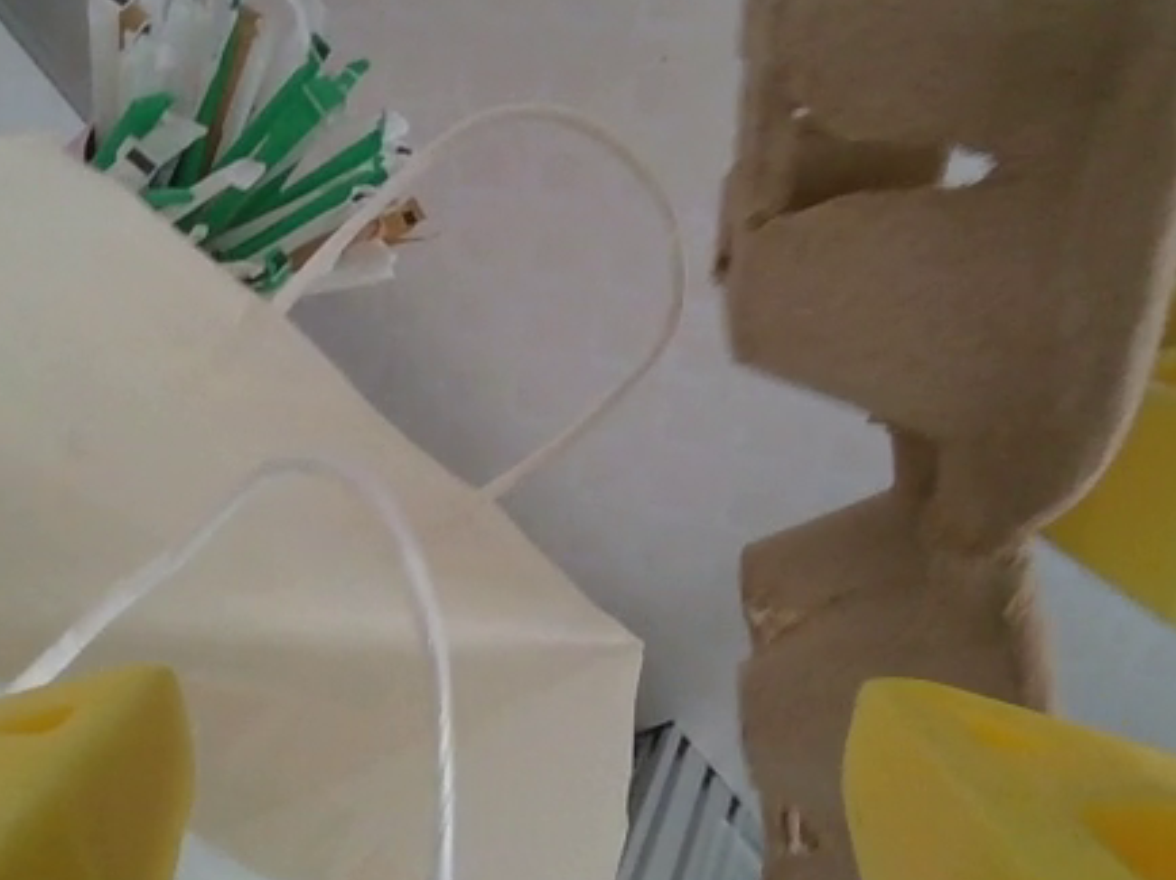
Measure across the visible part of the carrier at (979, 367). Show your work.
Real span ≈ 5.0 cm
Edge pixels: (729, 337), (1143, 388)
Span in pixels = √((1143 − 729)² + (388 − 337)²) = 417 px
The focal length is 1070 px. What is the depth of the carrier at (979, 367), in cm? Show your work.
Depth = focal length × real span ÷ span in pixels = 1070 × 5.0 ÷ 417 = 12.8 cm
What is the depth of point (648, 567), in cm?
70.8
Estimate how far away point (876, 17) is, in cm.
12.3
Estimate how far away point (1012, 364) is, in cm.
12.6
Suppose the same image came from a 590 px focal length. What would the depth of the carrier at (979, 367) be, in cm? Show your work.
Depth = focal length × real span ÷ span in pixels = 590 × 5.0 ÷ 417 = 7.1 cm
